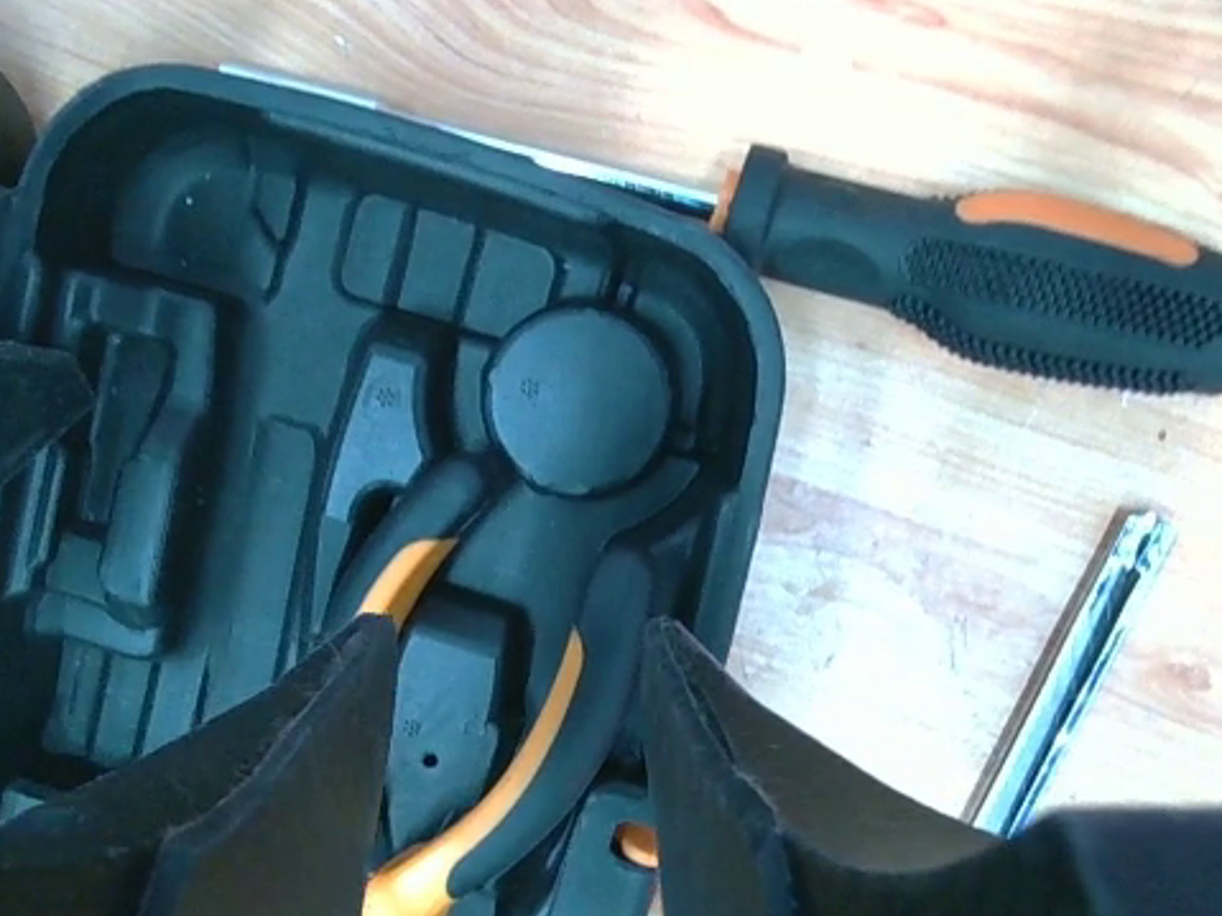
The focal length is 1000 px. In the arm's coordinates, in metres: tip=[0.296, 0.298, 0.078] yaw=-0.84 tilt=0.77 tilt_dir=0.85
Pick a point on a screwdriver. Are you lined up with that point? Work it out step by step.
Screwdriver: at (1039, 284)
Going straight down, the gripper lands at: (550, 591)
Error right in the picture ~ 0.083 m
Error up in the picture ~ 0.056 m
Picture right, in the arm's axes = (cos(yaw), sin(yaw)) = (cos(-0.84), sin(-0.84)) = (0.667, -0.745)
Picture up, in the arm's axes = (-sin(yaw), cos(yaw)) = (0.745, 0.667)
Move = error right * picture right + error up * picture up = 0.083 * (0.667, -0.745) + 0.056 * (0.745, 0.667) = (0.097, -0.024) m
Target = tip + move = (0.296, 0.298) + (0.097, -0.024) = (0.393, 0.274) m
Distance to move = sqrt(0.097**2 + (-0.024)**2) = 0.100 m
Lined up (within 0.02 m)? 0.100 >= 0.02, so no
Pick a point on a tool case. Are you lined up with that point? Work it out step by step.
Tool case: at (320, 302)
Going straight down, the gripper lands at: (550, 591)
Error right in the picture ~ -0.048 m
Error up in the picture ~ 0.056 m
Picture right, in the arm's axes = (cos(yaw), sin(yaw)) = (cos(-0.84), sin(-0.84)) = (0.667, -0.745)
Picture up, in the arm's axes = (-sin(yaw), cos(yaw)) = (0.745, 0.667)
Move = error right * picture right + error up * picture up = -0.048 * (0.667, -0.745) + 0.056 * (0.745, 0.667) = (0.010, 0.073) m
Target = tip + move = (0.296, 0.298) + (0.010, 0.073) = (0.306, 0.371) m
Distance to move = sqrt(0.010**2 + 0.073**2) = 0.074 m
Lined up (within 0.02 m)? 0.074 >= 0.02, so no
